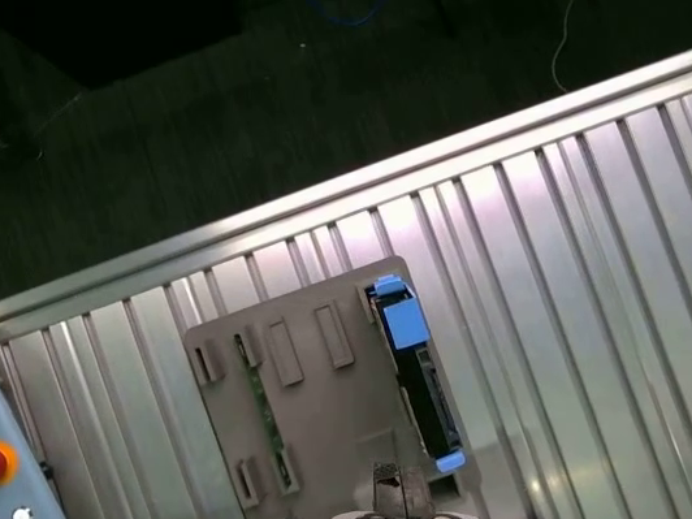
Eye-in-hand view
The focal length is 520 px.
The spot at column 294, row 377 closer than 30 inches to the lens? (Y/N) Y
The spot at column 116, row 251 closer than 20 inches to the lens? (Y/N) N
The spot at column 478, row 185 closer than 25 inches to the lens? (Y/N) Y
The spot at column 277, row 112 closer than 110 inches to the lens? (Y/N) Y
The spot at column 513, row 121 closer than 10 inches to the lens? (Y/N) N
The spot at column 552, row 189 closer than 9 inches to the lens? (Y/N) N
